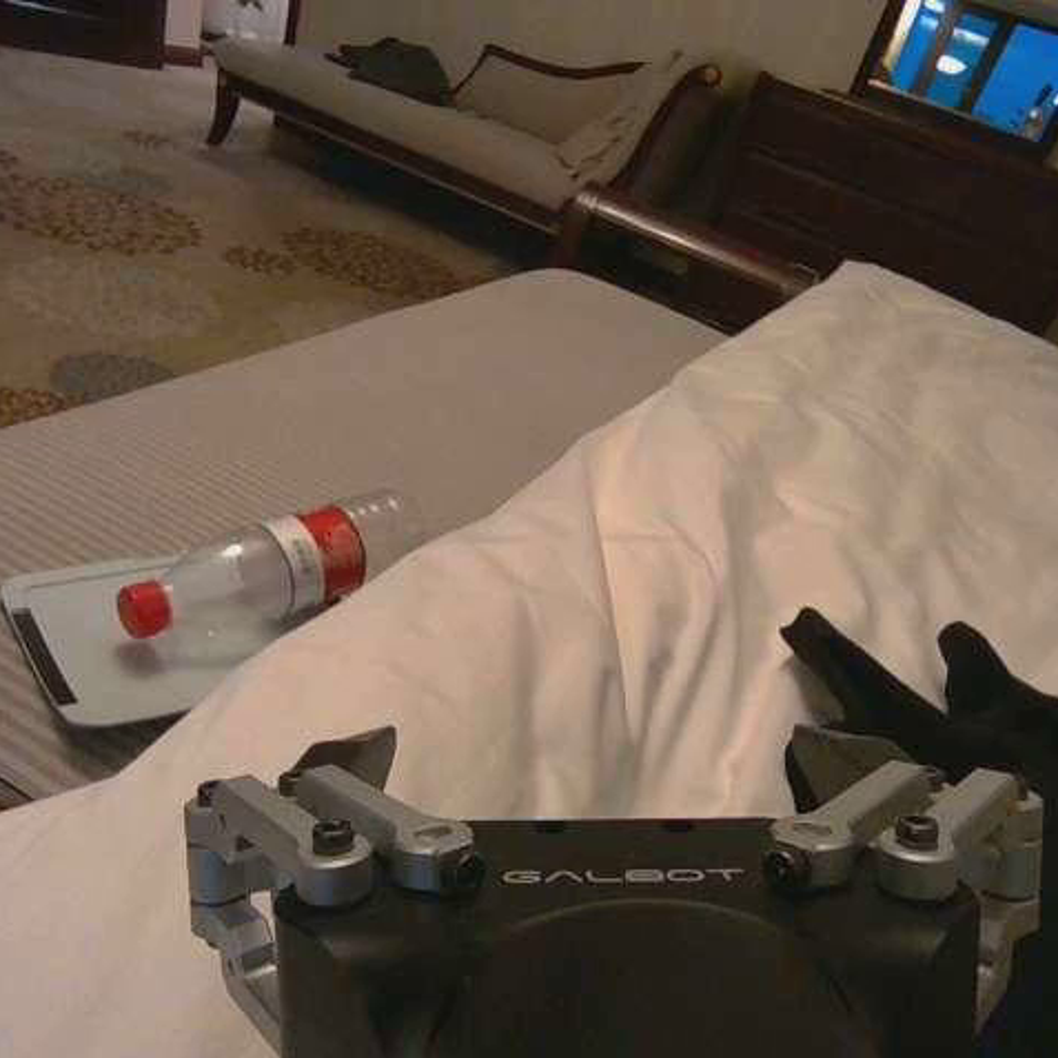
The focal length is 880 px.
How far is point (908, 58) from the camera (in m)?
2.812
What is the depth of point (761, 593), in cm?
46.3
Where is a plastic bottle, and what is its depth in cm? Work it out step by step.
Pixel: (227, 597)
Endpoints: (135, 638), (418, 516)
Size in the image = √((418 − 135)² + (638 − 516)²) = 308 px
True size ≈ 20.6 cm
Depth = focal length × true size ÷ size in the image = 880 × 20.6 ÷ 308 = 58.9 cm
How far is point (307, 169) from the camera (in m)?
3.265
